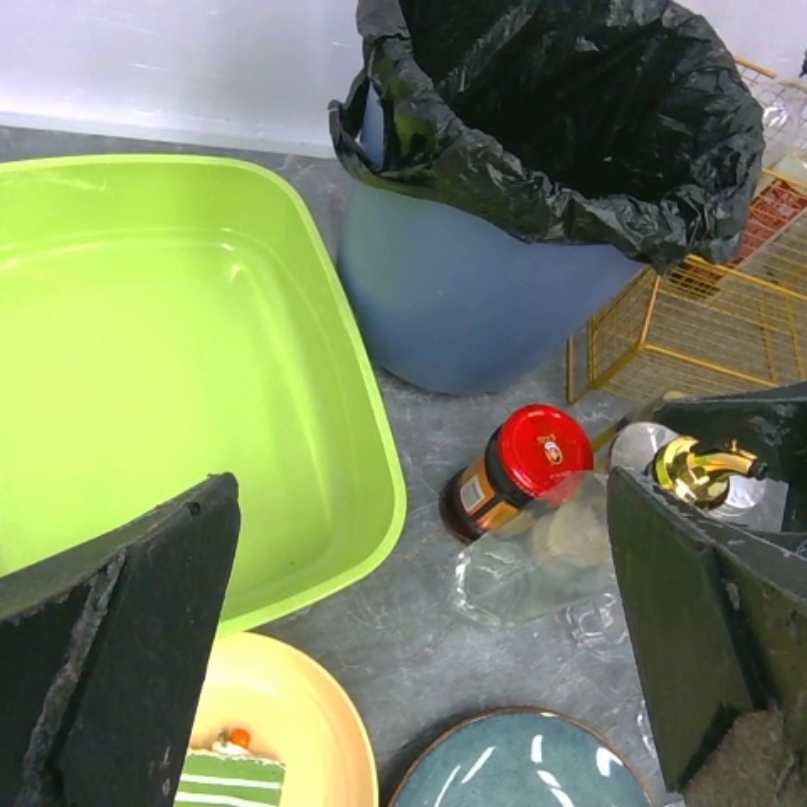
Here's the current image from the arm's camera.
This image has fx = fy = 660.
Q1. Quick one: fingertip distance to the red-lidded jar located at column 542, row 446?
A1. 29.0 centimetres.

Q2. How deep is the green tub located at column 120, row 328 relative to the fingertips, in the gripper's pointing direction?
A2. 29.8 centimetres.

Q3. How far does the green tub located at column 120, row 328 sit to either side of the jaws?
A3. 23.9 centimetres left.

